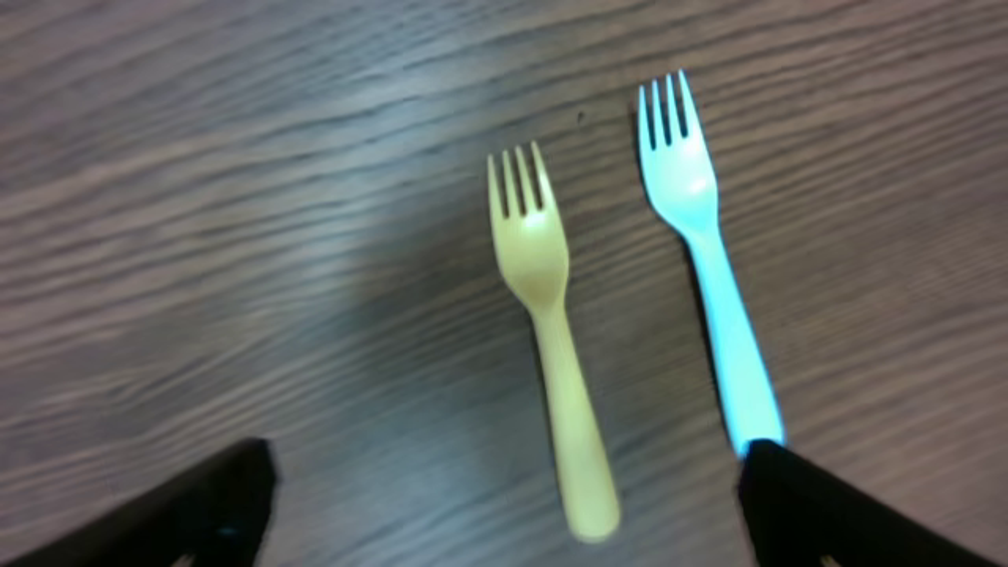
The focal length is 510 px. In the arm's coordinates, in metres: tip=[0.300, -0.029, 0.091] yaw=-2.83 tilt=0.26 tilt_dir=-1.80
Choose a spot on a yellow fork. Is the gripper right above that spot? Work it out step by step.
Yellow fork: at (529, 241)
Going straight down, the gripper lands at: (464, 320)
Error right in the image ~ 0.022 m
Error up in the image ~ 0.031 m
Image right, in the arm's axes = (cos(yaw), sin(yaw)) = (cos(-2.83), sin(-2.83)) = (-0.952, -0.307)
Image up, in the arm's axes = (-sin(yaw), cos(yaw)) = (0.307, -0.952)
Move = error right * image right + error up * image up = 0.022 * (-0.952, -0.307) + 0.031 * (0.307, -0.952) = (-0.011, -0.036) m
New position = tip + move = (0.300, -0.029) + (-0.011, -0.036) = (0.289, -0.065) m
Length of the move = sqrt((-0.011)**2 + (-0.036)**2) = 0.038 m
Lined up (within 0.02 m)? 0.038 >= 0.02, so no
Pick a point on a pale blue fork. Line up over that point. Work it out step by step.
Pale blue fork: at (681, 181)
Going straight down, the gripper lands at: (464, 320)
Error right in the image ~ 0.077 m
Error up in the image ~ 0.052 m
Image right, in the arm's axes = (cos(yaw), sin(yaw)) = (cos(-2.83), sin(-2.83)) = (-0.952, -0.307)
Image up, in the arm's axes = (-sin(yaw), cos(yaw)) = (0.307, -0.952)
Move = error right * image right + error up * image up = 0.077 * (-0.952, -0.307) + 0.052 * (0.307, -0.952) = (-0.057, -0.073) m
New position = tip + move = (0.300, -0.029) + (-0.057, -0.073) = (0.243, -0.102) m
Length of the move = sqrt((-0.057)**2 + (-0.073)**2) = 0.093 m
Already lined up (within 0.02 m)? 0.093 >= 0.02, so no
